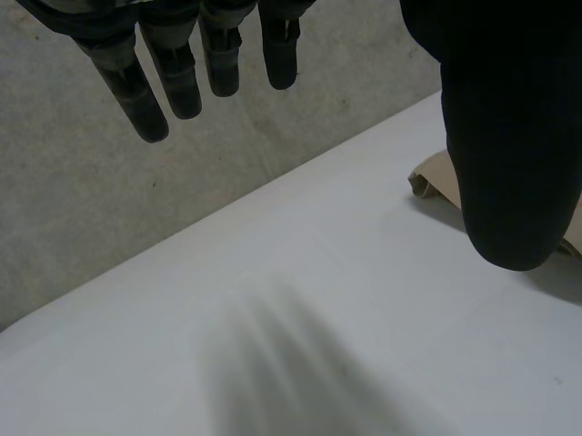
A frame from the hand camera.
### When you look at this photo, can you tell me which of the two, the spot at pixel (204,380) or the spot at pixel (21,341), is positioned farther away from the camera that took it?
The spot at pixel (21,341).

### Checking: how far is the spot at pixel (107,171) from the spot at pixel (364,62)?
22.0 inches.

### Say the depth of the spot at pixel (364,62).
30.0 inches.

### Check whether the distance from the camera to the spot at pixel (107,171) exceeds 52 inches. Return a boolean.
False

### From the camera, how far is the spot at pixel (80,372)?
15.6 inches.

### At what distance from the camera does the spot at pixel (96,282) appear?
24.1 inches.

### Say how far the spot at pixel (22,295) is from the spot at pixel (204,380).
18.5 inches.

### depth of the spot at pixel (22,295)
24.0 inches.

